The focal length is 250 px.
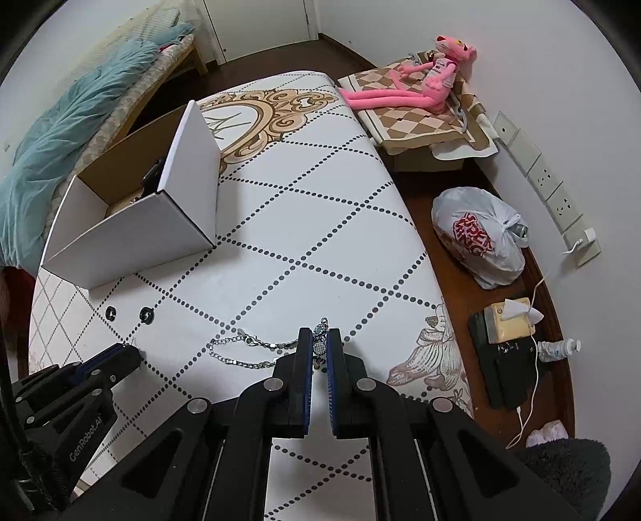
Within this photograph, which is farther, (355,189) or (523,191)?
(523,191)

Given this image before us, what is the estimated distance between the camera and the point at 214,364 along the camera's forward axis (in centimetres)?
14.1

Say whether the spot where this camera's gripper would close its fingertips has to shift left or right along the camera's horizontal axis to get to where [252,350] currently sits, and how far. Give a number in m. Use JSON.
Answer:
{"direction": "left", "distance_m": 0.041}

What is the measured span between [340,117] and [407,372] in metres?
0.236

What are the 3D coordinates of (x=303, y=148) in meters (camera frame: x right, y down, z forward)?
(-0.013, -0.113, 0.205)

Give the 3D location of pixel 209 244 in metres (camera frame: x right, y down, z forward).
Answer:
(-0.080, -0.021, 0.169)

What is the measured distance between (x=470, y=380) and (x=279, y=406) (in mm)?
602

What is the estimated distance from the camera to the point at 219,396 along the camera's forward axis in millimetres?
133

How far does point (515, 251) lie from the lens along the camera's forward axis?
17.71 inches

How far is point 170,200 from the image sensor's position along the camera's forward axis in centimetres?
11.9

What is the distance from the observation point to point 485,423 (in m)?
0.423

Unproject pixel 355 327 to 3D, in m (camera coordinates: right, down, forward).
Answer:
(0.021, 0.032, 0.141)

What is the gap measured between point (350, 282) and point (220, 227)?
10.9 cm

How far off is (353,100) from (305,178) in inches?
22.70

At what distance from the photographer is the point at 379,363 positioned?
0.431 ft

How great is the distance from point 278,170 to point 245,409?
185 millimetres

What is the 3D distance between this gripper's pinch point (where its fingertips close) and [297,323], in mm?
22

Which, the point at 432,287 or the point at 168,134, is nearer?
the point at 432,287

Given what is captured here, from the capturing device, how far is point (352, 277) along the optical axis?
0.502ft

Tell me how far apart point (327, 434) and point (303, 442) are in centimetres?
1.5

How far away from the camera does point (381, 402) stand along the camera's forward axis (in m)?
0.064

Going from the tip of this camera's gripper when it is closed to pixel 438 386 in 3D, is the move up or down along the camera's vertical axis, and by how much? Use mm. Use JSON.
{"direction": "down", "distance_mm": 30}

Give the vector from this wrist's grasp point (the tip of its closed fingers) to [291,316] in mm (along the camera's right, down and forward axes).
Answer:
(-18, -10, 19)

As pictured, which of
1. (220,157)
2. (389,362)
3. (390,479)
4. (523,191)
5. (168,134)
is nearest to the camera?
(390,479)

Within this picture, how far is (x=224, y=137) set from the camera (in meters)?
0.231

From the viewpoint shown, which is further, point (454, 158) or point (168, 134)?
point (454, 158)

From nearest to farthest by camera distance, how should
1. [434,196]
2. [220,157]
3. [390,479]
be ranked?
[390,479] < [220,157] < [434,196]
